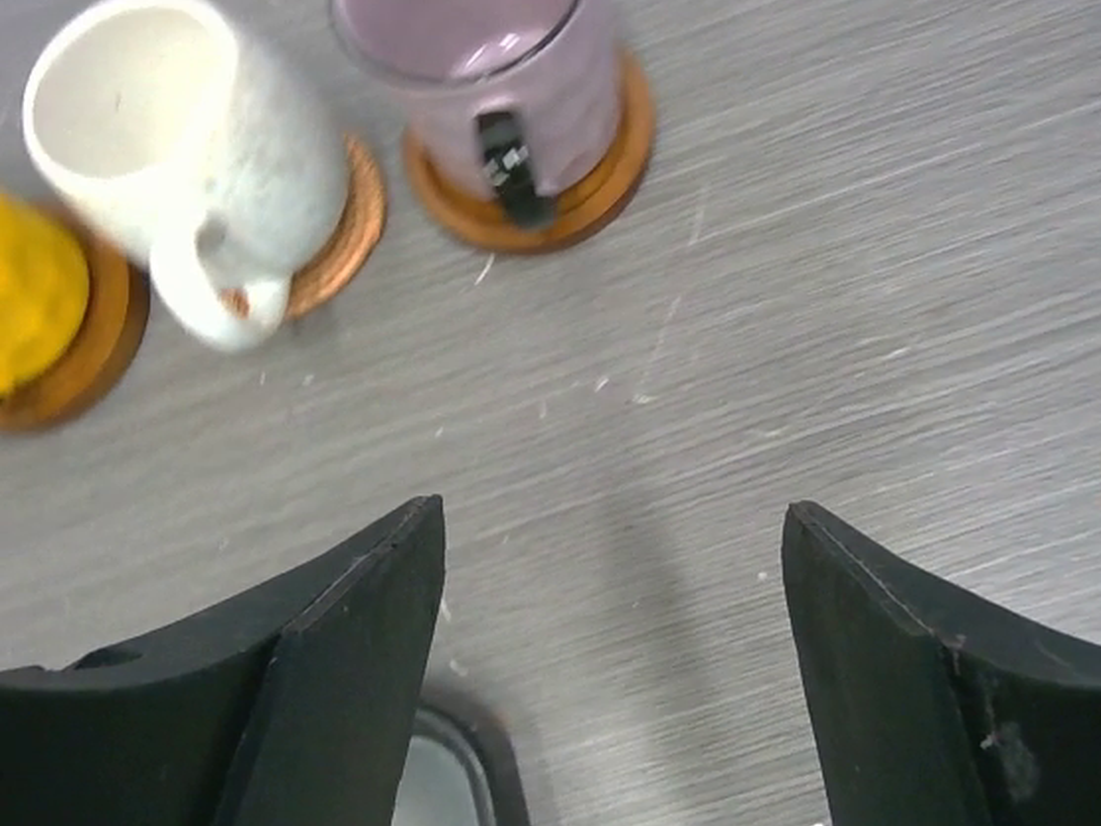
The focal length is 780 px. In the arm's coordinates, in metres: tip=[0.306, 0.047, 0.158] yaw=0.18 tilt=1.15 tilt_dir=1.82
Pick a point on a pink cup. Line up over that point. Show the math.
Pink cup: pixel (489, 34)
Going straight down, the gripper lands at: (678, 576)
Error right in the image ≈ -0.067 m
Error up in the image ≈ 0.211 m
Image right, in the arm's axes = (cos(yaw), sin(yaw)) = (cos(0.18), sin(0.18)) = (0.984, 0.179)
Image up, in the arm's axes = (-sin(yaw), cos(yaw)) = (-0.179, 0.984)
Move = error right * image right + error up * image up = -0.067 * (0.984, 0.179) + 0.211 * (-0.179, 0.984) = (-0.104, 0.196) m
New position = tip + move = (0.306, 0.047) + (-0.104, 0.196) = (0.202, 0.243) m
Length of the move = sqrt((-0.104)^2 + 0.196^2) = 0.222 m
Lined up already (within 0.02 m)? 0.222 >= 0.02, so no
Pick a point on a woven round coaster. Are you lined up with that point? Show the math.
Woven round coaster: pixel (603, 192)
Going straight down, the gripper lands at: (678, 576)
Error right in the image ≈ -0.025 m
Error up in the image ≈ 0.152 m
Image right, in the arm's axes = (cos(yaw), sin(yaw)) = (cos(0.18), sin(0.18)) = (0.984, 0.179)
Image up, in the arm's axes = (-sin(yaw), cos(yaw)) = (-0.179, 0.984)
Move = error right * image right + error up * image up = -0.025 * (0.984, 0.179) + 0.152 * (-0.179, 0.984) = (-0.052, 0.145) m
New position = tip + move = (0.306, 0.047) + (-0.052, 0.145) = (0.254, 0.192) m
Length of the move = sqrt((-0.052)^2 + 0.145^2) = 0.154 m
Lined up (within 0.02 m)? 0.154 >= 0.02, so no
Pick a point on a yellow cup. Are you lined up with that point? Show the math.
Yellow cup: pixel (42, 255)
Going straight down, the gripper lands at: (678, 576)
Error right in the image ≈ -0.253 m
Error up in the image ≈ 0.128 m
Image right, in the arm's axes = (cos(yaw), sin(yaw)) = (cos(0.18), sin(0.18)) = (0.984, 0.179)
Image up, in the arm's axes = (-sin(yaw), cos(yaw)) = (-0.179, 0.984)
Move = error right * image right + error up * image up = -0.253 * (0.984, 0.179) + 0.128 * (-0.179, 0.984) = (-0.272, 0.081) m
New position = tip + move = (0.306, 0.047) + (-0.272, 0.081) = (0.034, 0.128) m
Length of the move = sqrt((-0.272)^2 + 0.081^2) = 0.284 m
Lined up (within 0.02 m)? 0.284 >= 0.02, so no
